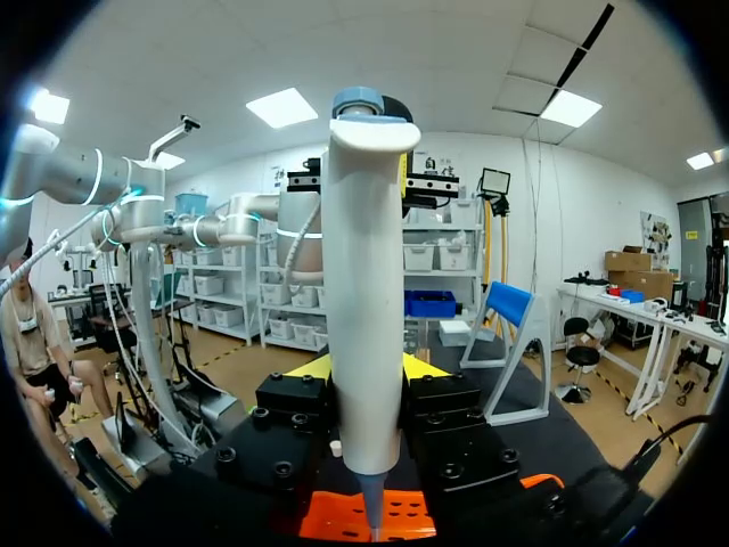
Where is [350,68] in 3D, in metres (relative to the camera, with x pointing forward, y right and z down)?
(1.515, -0.161, -1.655)

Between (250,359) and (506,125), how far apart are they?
12.819 ft

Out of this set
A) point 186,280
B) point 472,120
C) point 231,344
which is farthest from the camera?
point 186,280

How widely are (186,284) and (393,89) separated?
3833mm

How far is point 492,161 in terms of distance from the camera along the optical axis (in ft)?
8.00

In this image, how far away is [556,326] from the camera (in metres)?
2.22

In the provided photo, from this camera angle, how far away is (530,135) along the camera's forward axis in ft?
7.22

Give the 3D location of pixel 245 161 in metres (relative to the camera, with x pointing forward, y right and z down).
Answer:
(3.145, -1.935, -1.636)

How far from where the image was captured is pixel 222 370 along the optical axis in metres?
1.86

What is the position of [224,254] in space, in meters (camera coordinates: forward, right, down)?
(2.612, -1.798, -0.142)

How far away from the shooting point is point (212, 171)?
331.8 centimetres

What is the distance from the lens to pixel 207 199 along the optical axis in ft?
10.89

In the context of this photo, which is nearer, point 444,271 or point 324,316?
point 444,271

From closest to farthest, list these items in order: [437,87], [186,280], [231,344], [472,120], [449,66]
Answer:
[449,66] → [437,87] → [472,120] → [231,344] → [186,280]

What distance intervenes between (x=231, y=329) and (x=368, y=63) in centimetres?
333.6

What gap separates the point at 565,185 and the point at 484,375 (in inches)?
122.05

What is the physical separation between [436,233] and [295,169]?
201.4 centimetres

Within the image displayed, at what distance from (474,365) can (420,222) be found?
5.571 ft

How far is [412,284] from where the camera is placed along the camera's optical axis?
8.927 ft

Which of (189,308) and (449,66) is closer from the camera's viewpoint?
(449,66)

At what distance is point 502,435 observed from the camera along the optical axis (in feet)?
1.05

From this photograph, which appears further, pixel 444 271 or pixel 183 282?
pixel 183 282

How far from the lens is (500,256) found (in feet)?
7.93
